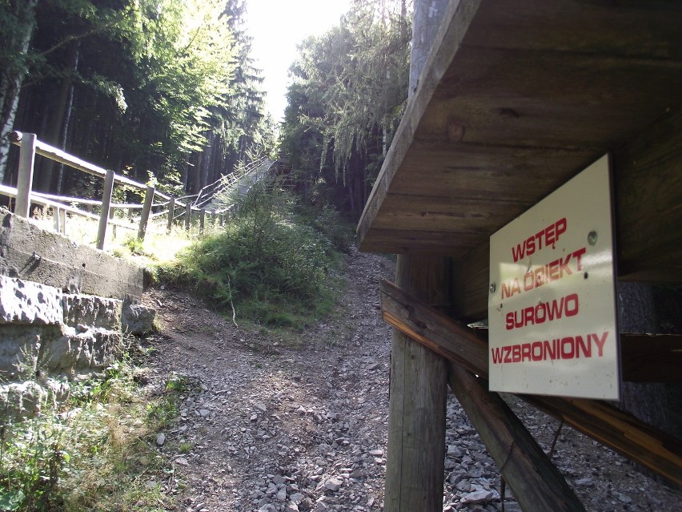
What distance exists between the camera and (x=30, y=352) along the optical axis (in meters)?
4.10

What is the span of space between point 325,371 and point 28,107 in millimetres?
12460

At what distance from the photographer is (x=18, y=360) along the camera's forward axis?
13.0 feet

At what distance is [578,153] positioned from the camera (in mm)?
1292

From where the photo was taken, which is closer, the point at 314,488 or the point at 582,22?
the point at 582,22

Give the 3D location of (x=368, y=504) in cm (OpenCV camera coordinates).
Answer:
(24, 216, 429)

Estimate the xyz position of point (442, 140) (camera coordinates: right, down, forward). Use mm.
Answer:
(259, -295, 1259)

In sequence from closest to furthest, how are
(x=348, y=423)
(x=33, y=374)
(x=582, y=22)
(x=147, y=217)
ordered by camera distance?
(x=582, y=22) < (x=33, y=374) < (x=348, y=423) < (x=147, y=217)

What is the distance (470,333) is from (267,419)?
393 cm

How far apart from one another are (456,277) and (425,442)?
79 centimetres

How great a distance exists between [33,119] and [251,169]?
7190 mm

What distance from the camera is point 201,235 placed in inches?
428

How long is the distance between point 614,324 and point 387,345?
7612 mm

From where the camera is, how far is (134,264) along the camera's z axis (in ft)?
21.7

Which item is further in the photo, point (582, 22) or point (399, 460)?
point (399, 460)

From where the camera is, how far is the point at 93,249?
5465mm

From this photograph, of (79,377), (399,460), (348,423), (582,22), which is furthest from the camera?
(348,423)

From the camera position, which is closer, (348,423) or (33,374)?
(33,374)

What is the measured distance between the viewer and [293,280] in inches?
384

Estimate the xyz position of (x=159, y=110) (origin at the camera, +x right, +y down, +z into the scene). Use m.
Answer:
(-5.86, -4.69, 15.92)

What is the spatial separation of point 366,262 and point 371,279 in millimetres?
1599

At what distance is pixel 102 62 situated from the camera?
47.5 feet

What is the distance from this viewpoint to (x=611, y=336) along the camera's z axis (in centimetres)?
108
